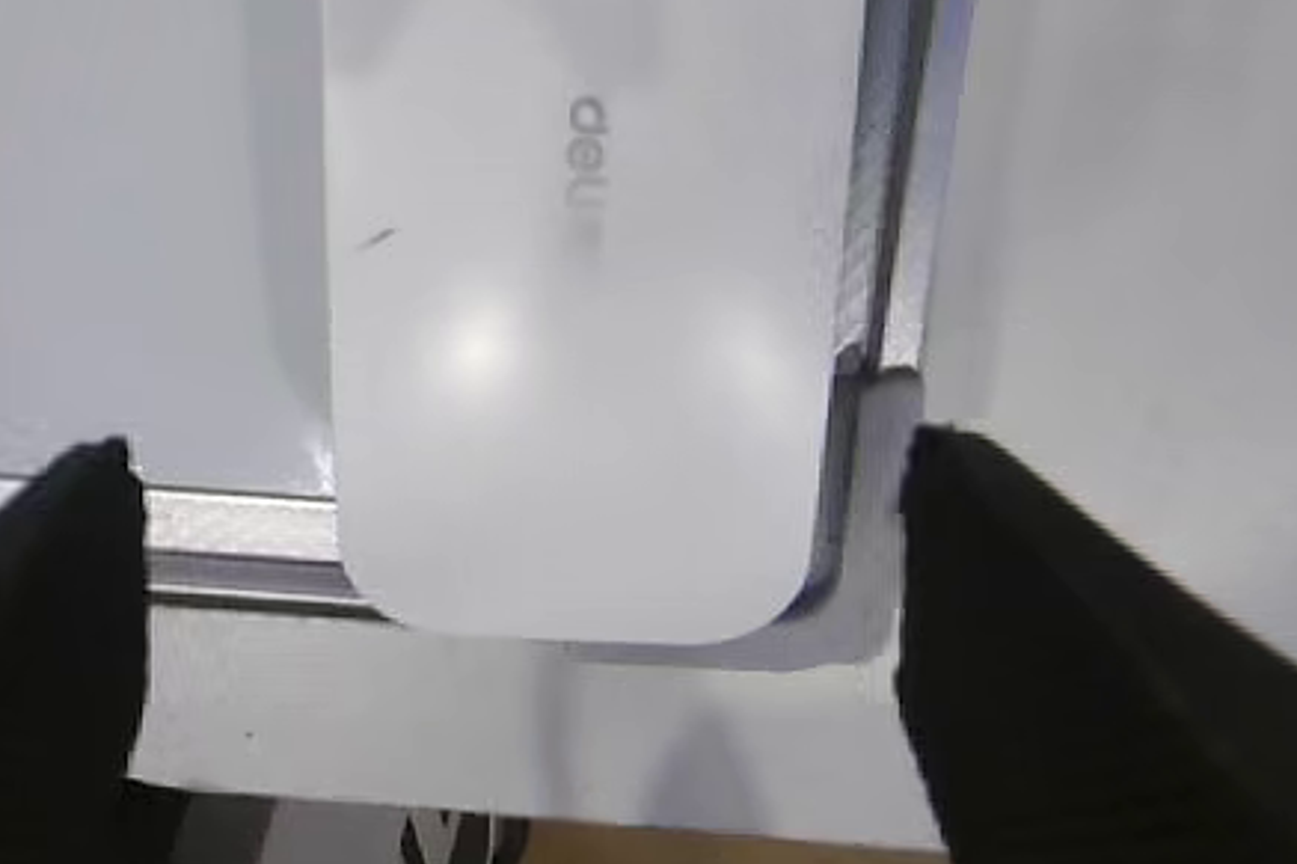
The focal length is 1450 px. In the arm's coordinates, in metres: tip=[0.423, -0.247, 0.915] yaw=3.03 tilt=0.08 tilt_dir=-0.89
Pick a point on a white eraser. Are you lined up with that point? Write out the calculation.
White eraser: at (580, 126)
Where the gripper would land: (531, 275)
Gap right in the picture ≈ 0.006 m
Gap up in the picture ≈ 0.019 m
Picture right, in the arm's axes = (cos(yaw), sin(yaw)) = (cos(3.03), sin(3.03)) = (-0.994, 0.111)
Picture up, in the arm's axes = (-sin(yaw), cos(yaw)) = (-0.111, -0.994)
Move = gap right × picture right + gap up × picture up = 0.006 × (-0.994, 0.111) + 0.019 × (-0.111, -0.994) = (-0.008, -0.018) m
Goal = tip + move = (0.423, -0.247) + (-0.008, -0.018) = (0.415, -0.265) m
Length of the move = √((-0.008)² + (-0.018)²) = 0.01970 m
Lined up (within 0.02 m)? 0.01970 < 0.02, so yes
